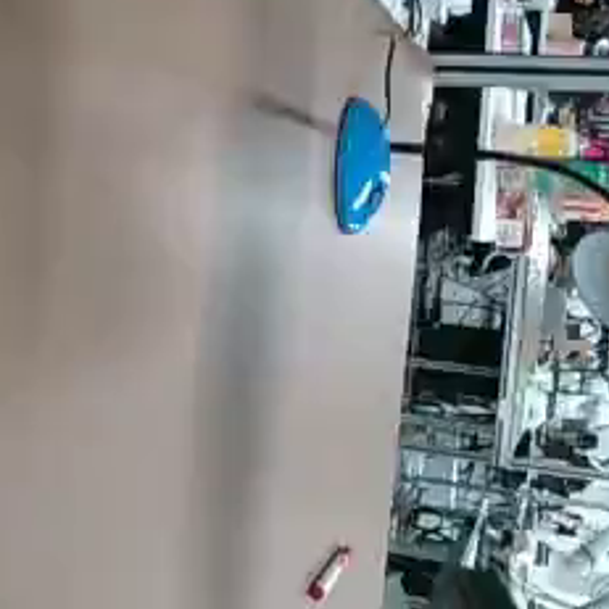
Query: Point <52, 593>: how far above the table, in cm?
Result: approx. 0.0cm
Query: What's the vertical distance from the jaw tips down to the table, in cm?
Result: approx. 17.8cm
